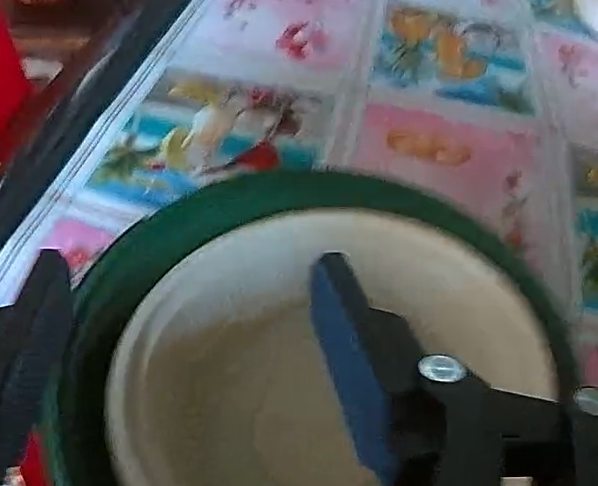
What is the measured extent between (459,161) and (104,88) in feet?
0.78

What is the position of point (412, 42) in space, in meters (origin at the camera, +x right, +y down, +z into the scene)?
(0.093, -0.151, 0.400)

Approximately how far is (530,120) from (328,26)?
6.87 inches

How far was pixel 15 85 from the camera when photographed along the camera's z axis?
645mm

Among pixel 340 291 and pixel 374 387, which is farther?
pixel 340 291

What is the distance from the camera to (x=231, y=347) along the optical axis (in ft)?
0.60

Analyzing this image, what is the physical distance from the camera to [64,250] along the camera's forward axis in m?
0.26

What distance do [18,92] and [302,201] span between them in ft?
2.05

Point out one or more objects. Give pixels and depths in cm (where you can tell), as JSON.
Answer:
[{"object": "dark green plate", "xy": [284, 194], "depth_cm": 19.9}, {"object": "cream bowl", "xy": [249, 441]}]

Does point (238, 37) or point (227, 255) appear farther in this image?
point (238, 37)

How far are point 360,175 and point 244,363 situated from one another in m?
0.08

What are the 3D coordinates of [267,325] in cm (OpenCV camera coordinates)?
(-1.0, 2.9, 18.9)

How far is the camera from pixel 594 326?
261mm

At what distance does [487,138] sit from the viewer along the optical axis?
1.114 ft

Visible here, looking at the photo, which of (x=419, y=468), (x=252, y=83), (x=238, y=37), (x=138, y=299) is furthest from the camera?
(x=238, y=37)

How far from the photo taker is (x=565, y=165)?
0.33 meters

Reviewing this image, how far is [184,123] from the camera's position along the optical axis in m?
0.33

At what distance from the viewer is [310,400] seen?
0.19 metres
